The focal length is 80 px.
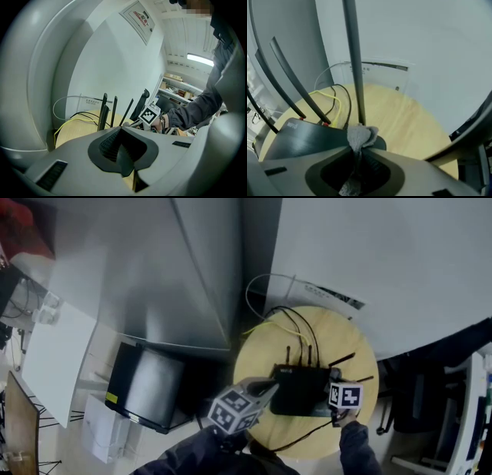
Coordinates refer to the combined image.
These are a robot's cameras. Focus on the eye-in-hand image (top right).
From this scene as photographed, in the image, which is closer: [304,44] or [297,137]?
[297,137]

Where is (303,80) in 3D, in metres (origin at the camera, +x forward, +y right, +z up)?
(0.372, -0.399, 0.120)

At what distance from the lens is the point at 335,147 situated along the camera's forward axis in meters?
0.101

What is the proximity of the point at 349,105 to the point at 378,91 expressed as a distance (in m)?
0.126

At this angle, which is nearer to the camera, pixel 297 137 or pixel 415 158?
pixel 297 137

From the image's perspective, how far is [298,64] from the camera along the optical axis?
0.319 metres

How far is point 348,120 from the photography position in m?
0.194

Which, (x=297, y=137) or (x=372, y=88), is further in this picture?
(x=372, y=88)

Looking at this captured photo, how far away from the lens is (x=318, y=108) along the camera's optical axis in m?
0.130

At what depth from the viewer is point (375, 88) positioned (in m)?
0.324

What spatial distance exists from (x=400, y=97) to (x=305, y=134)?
305 millimetres

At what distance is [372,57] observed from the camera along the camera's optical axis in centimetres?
31.4

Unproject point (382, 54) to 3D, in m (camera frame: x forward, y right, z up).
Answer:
(0.297, 0.056, 0.176)

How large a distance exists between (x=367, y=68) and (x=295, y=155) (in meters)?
0.368

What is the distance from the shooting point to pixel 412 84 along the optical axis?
1.086 ft

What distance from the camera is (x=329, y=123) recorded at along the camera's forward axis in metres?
0.150

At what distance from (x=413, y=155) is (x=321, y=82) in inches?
26.03
